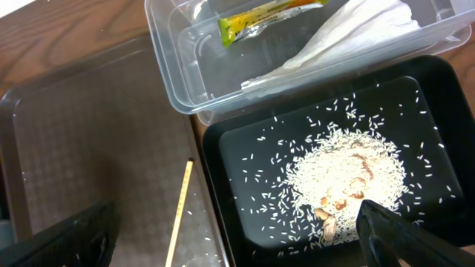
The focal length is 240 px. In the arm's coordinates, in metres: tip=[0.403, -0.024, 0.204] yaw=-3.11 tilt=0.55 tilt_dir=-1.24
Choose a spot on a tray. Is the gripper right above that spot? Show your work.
Tray: at (384, 92)
Where the gripper would land: (265, 176)
Error right in the image: about 0.141 m
Error up in the image: about 0.101 m
Image right, in the arm's axes = (cos(yaw), sin(yaw)) = (cos(-3.11), sin(-3.11)) = (-1.000, -0.032)
Image up, in the arm's axes = (-sin(yaw), cos(yaw)) = (0.032, -1.000)
Move = error right * image right + error up * image up = 0.141 * (-1.000, -0.032) + 0.101 * (0.032, -1.000) = (-0.138, -0.106) m
Goal = tip + move = (0.403, -0.024) + (-0.138, -0.106) = (0.265, -0.130) m
Length of the move = sqrt((-0.138)^2 + (-0.106)^2) = 0.174 m
Lined up (within 0.02 m)? 0.174 >= 0.02, so no
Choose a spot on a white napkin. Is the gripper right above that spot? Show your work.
White napkin: at (368, 21)
Where the gripper would land: (265, 176)
Error right in the image: about 0.121 m
Error up in the image: about 0.179 m
Image right, in the arm's axes = (cos(yaw), sin(yaw)) = (cos(-3.11), sin(-3.11)) = (-1.000, -0.032)
Image up, in the arm's axes = (-sin(yaw), cos(yaw)) = (0.032, -1.000)
Move = error right * image right + error up * image up = 0.121 * (-1.000, -0.032) + 0.179 * (0.032, -1.000) = (-0.115, -0.183) m
Goal = tip + move = (0.403, -0.024) + (-0.115, -0.183) = (0.288, -0.207) m
Length of the move = sqrt((-0.115)^2 + (-0.183)^2) = 0.216 m
Lined up (within 0.02 m)? 0.216 >= 0.02, so no
